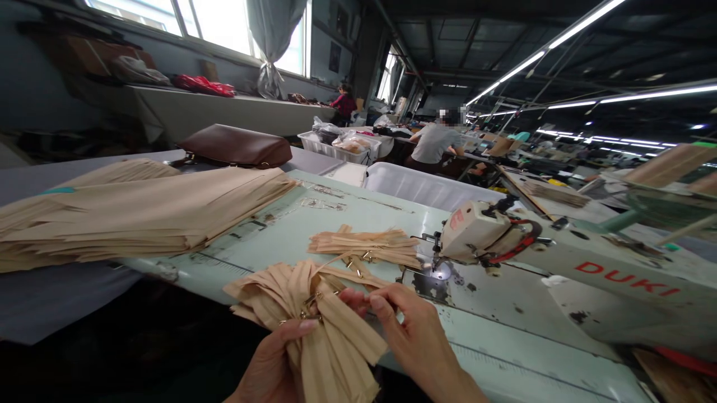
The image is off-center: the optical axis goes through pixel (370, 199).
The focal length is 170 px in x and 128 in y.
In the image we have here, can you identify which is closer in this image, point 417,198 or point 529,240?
point 529,240

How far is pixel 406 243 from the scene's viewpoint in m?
0.437

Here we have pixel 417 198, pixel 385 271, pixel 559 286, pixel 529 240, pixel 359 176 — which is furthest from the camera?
pixel 417 198

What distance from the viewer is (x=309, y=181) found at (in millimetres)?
628

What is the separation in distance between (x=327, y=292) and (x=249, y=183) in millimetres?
417

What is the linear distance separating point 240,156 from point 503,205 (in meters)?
0.792

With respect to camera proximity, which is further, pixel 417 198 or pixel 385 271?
pixel 417 198

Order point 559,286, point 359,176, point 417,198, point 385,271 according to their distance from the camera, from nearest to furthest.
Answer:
point 385,271 < point 559,286 < point 359,176 < point 417,198

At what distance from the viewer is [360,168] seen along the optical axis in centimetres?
92.7

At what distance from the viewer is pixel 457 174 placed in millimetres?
2418

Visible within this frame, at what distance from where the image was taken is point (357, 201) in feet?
1.849

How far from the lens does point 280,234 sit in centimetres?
38.0

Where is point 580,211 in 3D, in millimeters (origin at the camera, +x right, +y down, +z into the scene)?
(1415, 105, 1166)

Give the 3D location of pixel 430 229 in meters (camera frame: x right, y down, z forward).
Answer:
(0.177, 0.116, 0.519)

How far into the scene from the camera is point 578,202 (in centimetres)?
112.3

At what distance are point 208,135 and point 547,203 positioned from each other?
1828 millimetres

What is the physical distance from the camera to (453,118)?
5.310 feet

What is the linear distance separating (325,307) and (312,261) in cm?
12.1

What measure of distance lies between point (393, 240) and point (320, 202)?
26.0 centimetres

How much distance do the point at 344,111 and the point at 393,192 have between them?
3625 millimetres

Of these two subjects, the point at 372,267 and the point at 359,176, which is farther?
the point at 359,176

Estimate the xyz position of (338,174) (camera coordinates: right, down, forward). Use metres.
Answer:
(-0.154, -0.158, 0.815)

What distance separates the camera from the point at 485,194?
1227 millimetres
